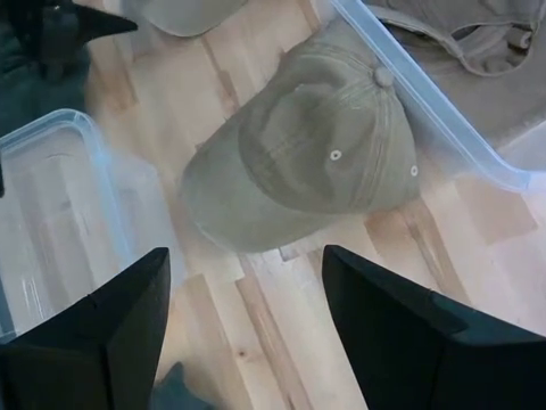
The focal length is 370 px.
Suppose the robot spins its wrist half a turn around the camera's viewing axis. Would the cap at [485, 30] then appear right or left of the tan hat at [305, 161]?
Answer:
left
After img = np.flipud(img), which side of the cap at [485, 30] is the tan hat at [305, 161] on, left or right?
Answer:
left
